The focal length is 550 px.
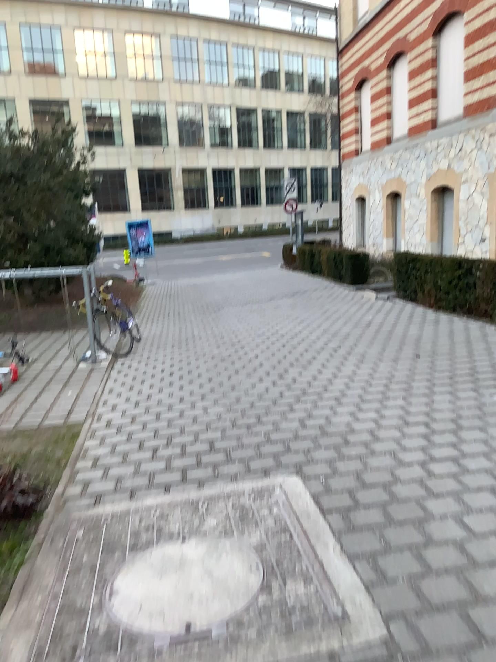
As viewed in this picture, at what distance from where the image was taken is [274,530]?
2631 millimetres

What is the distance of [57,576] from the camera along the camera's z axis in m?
2.41

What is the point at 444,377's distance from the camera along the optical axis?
15.4ft

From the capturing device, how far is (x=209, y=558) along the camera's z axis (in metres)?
2.45

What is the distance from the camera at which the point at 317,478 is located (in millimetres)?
3152

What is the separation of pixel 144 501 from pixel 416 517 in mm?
1442

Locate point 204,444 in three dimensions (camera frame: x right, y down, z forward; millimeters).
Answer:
(-296, 836, 3797)

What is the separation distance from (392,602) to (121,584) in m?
1.11

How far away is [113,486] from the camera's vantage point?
130 inches

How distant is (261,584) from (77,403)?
3078mm

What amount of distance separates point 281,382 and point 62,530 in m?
2.56

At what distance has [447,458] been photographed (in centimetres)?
326

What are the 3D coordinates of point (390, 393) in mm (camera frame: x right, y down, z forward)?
(1166, 564, 4469)

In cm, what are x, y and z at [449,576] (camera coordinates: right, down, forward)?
(81, 101, 220)

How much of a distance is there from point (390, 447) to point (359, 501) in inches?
28.7

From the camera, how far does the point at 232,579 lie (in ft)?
7.52

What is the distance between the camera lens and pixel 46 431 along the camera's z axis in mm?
4191
